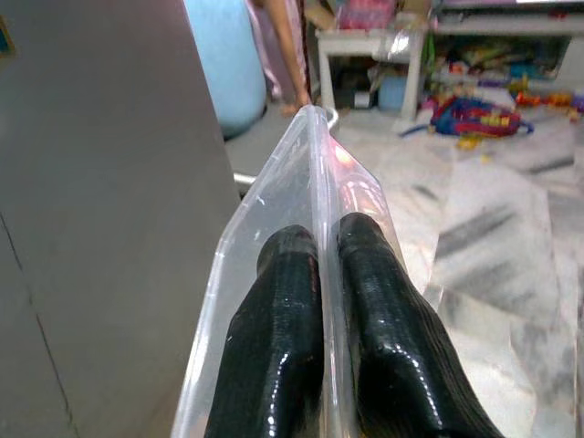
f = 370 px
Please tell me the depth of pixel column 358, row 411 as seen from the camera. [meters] 0.065 m.
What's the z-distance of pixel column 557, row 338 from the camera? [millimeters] 881 mm.
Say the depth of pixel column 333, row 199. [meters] 0.105 m.
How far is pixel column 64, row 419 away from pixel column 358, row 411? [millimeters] 478 mm.
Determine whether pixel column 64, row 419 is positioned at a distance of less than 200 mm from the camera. Nope.
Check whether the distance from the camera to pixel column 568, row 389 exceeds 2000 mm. Nope.
